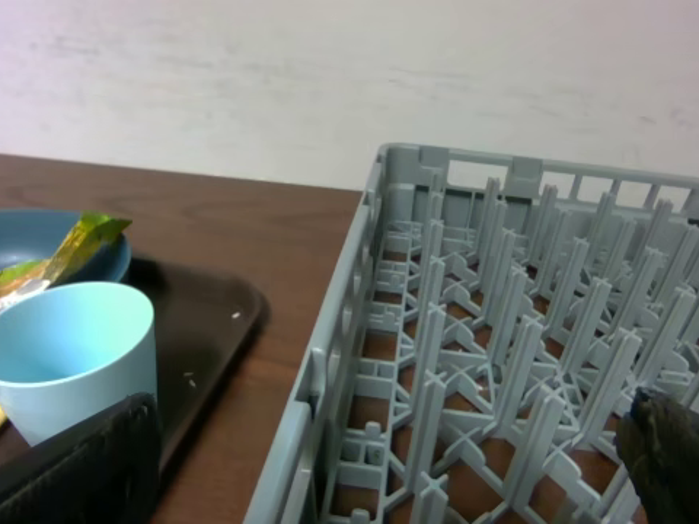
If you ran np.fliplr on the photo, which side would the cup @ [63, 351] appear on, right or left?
Right.
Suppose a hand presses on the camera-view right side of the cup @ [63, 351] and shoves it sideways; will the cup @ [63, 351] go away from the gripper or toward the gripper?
Away from the gripper.
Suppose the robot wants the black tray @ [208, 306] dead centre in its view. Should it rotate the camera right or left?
Left.
